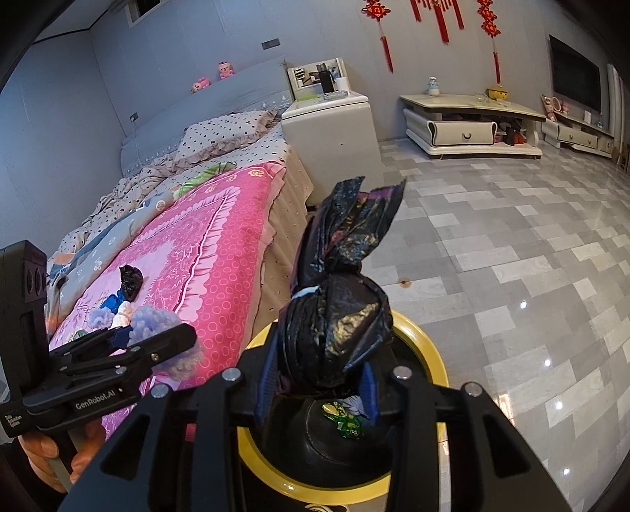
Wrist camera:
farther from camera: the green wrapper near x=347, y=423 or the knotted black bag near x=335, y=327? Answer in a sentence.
The green wrapper is the more distant one.
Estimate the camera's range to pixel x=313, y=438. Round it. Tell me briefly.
Around 17 inches.
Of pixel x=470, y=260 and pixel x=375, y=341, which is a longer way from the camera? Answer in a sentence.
I'd go with pixel x=470, y=260.
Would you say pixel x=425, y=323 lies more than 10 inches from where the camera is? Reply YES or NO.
YES.
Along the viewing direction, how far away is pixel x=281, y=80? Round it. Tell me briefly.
Somewhere near 60 inches.
